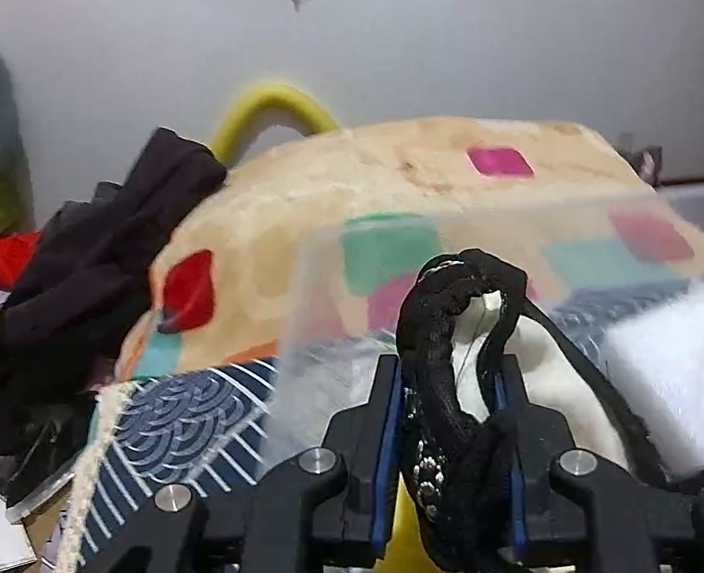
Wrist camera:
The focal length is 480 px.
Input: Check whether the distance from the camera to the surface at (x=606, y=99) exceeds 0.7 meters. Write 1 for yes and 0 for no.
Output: 1
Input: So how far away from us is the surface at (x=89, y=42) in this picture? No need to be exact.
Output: Approximately 1.2 meters.
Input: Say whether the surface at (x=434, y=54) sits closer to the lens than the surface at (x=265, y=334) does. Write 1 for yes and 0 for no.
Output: 0
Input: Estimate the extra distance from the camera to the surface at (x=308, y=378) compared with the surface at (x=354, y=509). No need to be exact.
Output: Approximately 0.1 meters.
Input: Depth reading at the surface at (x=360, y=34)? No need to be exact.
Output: Approximately 1.3 meters.
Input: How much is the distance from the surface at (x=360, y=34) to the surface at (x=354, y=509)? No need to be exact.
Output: Approximately 1.5 meters.
